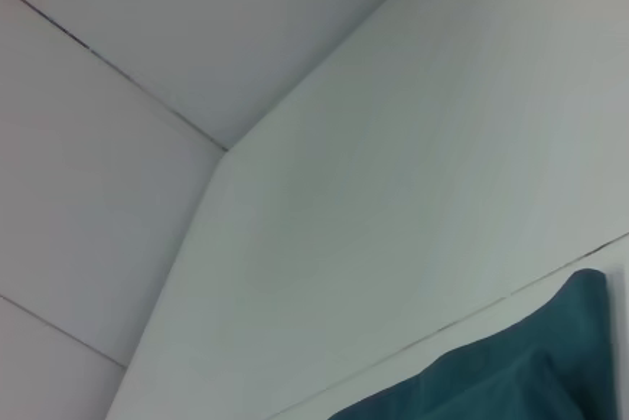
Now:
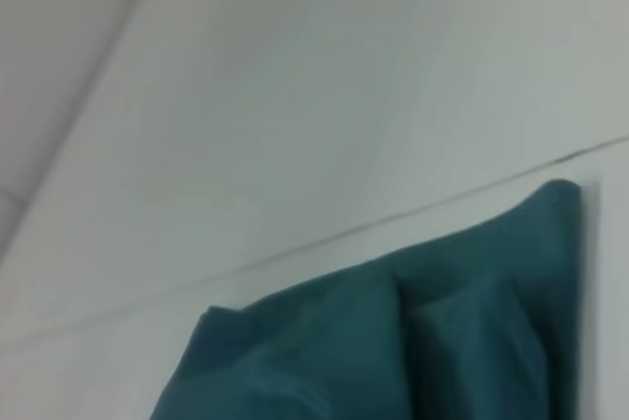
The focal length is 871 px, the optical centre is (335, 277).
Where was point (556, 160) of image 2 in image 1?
[586, 254]
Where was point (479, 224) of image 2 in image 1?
[521, 319]
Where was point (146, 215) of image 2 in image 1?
[231, 359]
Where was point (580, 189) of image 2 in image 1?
[605, 276]
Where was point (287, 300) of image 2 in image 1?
[359, 412]
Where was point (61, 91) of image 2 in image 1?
[151, 263]
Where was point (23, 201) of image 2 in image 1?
[122, 364]
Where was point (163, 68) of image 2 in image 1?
[240, 230]
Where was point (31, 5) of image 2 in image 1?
[122, 190]
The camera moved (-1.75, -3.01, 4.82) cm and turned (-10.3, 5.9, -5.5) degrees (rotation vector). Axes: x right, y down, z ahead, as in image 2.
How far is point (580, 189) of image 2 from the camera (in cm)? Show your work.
Match in image 1: (605, 276)
Lens distortion: small
With the camera's turn undone = (605, 276) rotated by (10.3, -5.9, 5.5) degrees = (519, 141)
Disparity in x = 519 - 580 = -61 px
Pixels from centre = 519 - 335 = 184 px
Depth = (focal length * move right - pixels from centre * move ahead) / disparity = (871 * (-1.75) - 184 * 4.82) / (-61) = (-1524.25 - 886.88) / (-61) = -2411.13 / (-61) = 39.5 cm
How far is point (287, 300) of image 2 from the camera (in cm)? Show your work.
Match in image 1: (359, 412)
Lens distortion: small
With the camera's turn undone = (359, 412) rotated by (10.3, -5.9, 5.5) degrees = (264, 252)
Disparity in y = 252 - 300 = -48 px
Pixels from centre = 252 - 277 = -25 px
Depth = (focal length * move down - pixels from centre * move ahead) / disparity = (871 * (-3.01) - (-25) * 4.82) / (-48) = (-2621.71 - (-120.5)) / (-48) = -2501.21 / (-48) = 52.1 cm
